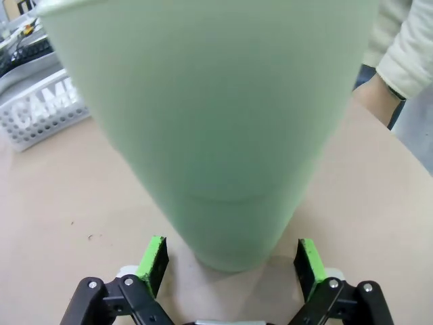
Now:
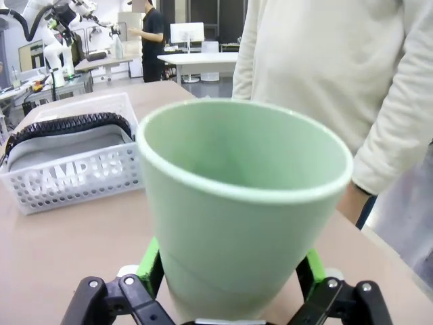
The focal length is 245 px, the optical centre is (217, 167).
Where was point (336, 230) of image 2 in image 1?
[367, 131]
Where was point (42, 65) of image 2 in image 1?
[30, 8]
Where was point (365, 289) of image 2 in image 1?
on the gripper
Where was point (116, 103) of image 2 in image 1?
hidden
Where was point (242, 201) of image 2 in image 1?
moved
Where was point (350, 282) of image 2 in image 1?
[387, 192]
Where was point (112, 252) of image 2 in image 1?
[112, 170]
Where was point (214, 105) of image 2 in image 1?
out of view
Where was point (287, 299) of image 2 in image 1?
[319, 210]
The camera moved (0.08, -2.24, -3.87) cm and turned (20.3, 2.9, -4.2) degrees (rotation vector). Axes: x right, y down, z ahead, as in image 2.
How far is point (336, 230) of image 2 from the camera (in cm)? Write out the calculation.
Same point in image 1: (367, 131)
Lens distortion: too large to triangulate
Depth ≈ 26.0 cm
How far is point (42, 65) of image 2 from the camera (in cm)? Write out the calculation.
Same point in image 1: (30, 8)
Lens distortion: too large to triangulate
Depth ≈ 218.0 cm
